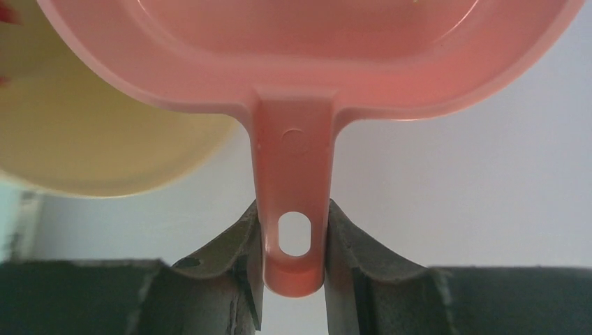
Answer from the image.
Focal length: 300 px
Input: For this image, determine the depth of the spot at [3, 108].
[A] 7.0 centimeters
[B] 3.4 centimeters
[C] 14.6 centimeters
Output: C
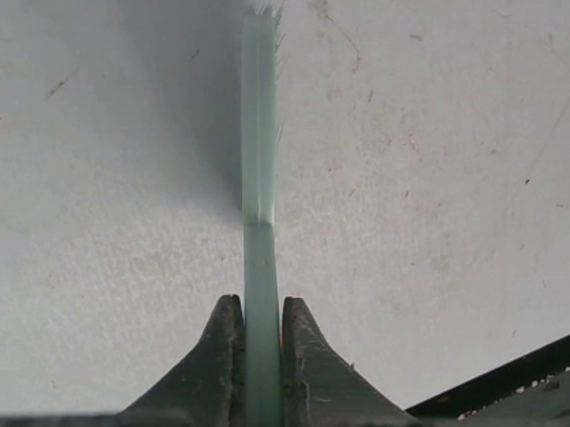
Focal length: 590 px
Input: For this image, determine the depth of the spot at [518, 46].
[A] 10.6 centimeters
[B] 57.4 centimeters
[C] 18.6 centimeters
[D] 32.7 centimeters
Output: D
